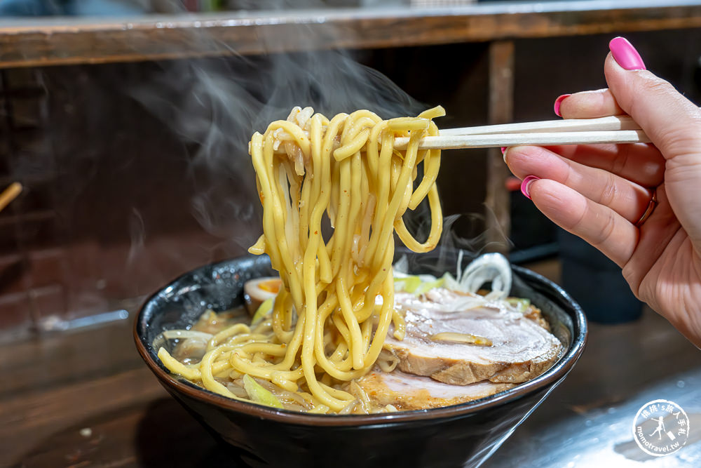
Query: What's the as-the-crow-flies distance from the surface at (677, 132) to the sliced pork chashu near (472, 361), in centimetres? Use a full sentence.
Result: The direct distance between the surface at (677, 132) and the sliced pork chashu near (472, 361) works out to 14.7 centimeters.
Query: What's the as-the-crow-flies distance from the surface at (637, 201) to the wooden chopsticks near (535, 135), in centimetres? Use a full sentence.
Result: The direct distance between the surface at (637, 201) and the wooden chopsticks near (535, 135) works out to 9.6 centimeters.
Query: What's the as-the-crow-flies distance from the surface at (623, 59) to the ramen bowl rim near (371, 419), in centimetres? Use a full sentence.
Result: The direct distance between the surface at (623, 59) and the ramen bowl rim near (371, 419) works out to 23.0 centimeters.
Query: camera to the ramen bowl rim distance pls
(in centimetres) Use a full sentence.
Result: The z-distance from the camera to the ramen bowl rim is 35.2 centimeters.
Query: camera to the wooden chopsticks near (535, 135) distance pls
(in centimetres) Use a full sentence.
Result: The wooden chopsticks near (535, 135) has a depth from the camera of 41.4 centimeters.
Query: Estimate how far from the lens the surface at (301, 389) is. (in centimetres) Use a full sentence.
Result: The distance from the camera to the surface at (301, 389) is 43.3 centimeters.
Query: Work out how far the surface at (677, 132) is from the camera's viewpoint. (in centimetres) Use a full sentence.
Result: In this image, the depth of the surface at (677, 132) is roughly 40.4 centimeters.
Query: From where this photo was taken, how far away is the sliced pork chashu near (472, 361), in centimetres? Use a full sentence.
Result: Relative to the camera, the sliced pork chashu near (472, 361) sits at a depth of 42.6 centimeters.
